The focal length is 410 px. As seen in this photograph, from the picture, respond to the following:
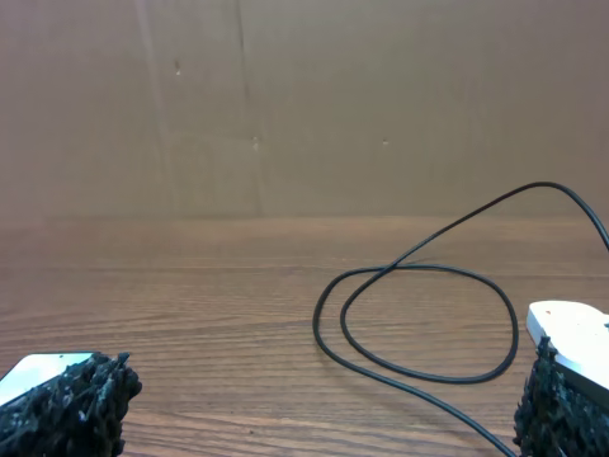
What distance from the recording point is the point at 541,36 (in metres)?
0.499

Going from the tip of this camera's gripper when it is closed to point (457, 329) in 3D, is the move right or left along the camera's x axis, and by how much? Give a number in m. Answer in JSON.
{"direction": "right", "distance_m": 0.141}

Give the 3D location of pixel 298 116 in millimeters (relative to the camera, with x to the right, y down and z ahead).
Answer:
(-7, -162, 595)

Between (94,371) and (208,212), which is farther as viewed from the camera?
(208,212)

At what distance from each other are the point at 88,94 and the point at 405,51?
46.9 cm

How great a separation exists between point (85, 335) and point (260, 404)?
0.211 m

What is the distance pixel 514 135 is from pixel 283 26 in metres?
0.349

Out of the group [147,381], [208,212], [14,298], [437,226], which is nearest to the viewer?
[147,381]

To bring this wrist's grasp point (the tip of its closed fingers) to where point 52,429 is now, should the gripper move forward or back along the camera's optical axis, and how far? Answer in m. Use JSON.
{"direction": "back", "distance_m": 0.022}

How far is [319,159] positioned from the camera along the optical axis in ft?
2.021

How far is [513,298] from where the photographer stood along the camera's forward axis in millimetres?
419

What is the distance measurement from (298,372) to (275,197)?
13.71 inches

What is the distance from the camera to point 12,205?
2.428 ft

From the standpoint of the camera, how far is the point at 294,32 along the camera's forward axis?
549 mm

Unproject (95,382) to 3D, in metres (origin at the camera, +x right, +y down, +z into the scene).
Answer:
(-0.042, 0.031, 0.085)

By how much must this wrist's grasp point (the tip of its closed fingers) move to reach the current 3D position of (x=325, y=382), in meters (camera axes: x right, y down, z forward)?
(0.012, 0.093, 0.245)

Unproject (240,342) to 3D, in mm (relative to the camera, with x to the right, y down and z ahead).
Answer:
(-60, 108, 395)

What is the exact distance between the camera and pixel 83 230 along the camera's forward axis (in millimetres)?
670

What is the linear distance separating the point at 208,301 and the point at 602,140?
0.557m

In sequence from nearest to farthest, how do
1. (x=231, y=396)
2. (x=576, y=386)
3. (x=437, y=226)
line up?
(x=576, y=386) → (x=231, y=396) → (x=437, y=226)

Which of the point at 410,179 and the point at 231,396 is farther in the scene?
the point at 410,179

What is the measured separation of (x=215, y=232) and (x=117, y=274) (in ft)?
0.481

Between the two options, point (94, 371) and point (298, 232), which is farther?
point (298, 232)

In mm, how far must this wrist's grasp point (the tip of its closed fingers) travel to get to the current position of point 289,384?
267

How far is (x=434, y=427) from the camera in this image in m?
0.293

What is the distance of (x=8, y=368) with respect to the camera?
38.9 cm

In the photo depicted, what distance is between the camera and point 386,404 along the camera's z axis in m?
0.316
